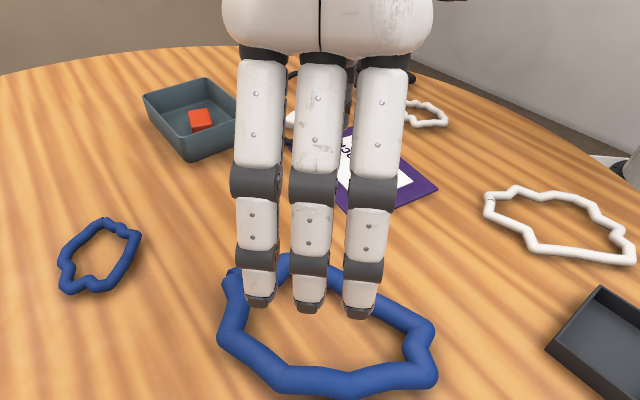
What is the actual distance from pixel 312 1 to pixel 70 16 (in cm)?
193.1

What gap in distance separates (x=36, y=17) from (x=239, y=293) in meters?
1.787

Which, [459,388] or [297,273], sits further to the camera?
[459,388]

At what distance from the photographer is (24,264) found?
0.387 m

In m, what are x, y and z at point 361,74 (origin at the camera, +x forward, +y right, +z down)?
(0.136, 0.015, -0.046)

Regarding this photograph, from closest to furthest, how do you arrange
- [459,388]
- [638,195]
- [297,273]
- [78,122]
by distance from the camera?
[297,273], [459,388], [638,195], [78,122]

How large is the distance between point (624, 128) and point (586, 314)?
74.81 inches

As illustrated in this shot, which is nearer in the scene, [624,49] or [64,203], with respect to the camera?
[64,203]

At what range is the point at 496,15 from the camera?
2.006 m

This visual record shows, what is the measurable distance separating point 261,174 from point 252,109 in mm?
24

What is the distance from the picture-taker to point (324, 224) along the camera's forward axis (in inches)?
5.76

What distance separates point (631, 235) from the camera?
1.412 ft

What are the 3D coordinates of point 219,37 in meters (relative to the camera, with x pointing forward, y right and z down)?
(2.019, -0.547, -0.884)

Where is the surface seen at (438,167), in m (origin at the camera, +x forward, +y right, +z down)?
(0.518, 0.165, -0.045)

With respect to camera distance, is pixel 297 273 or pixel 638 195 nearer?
pixel 297 273

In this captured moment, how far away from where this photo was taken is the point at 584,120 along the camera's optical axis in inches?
74.08

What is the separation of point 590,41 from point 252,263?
2.166 meters

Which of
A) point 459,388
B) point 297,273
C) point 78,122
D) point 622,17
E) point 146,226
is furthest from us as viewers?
point 622,17

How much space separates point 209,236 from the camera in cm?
41.9

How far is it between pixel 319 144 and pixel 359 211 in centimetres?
3.0

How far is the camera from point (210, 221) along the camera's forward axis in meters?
0.436

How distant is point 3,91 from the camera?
657 mm

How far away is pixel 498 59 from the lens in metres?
2.096
